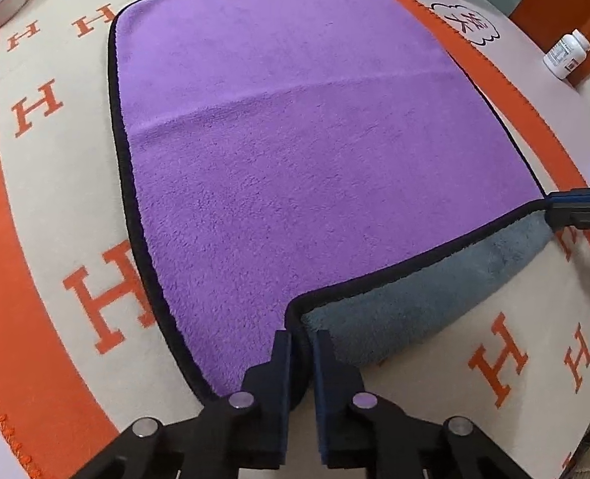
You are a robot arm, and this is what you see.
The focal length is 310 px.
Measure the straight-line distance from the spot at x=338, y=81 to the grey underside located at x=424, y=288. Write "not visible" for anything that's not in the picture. 14.5 cm.
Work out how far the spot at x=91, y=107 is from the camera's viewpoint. 16.3 cm.
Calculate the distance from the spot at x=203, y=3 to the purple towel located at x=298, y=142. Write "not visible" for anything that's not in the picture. 17.7 cm.
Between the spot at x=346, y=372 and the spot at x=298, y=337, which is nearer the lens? The spot at x=346, y=372.
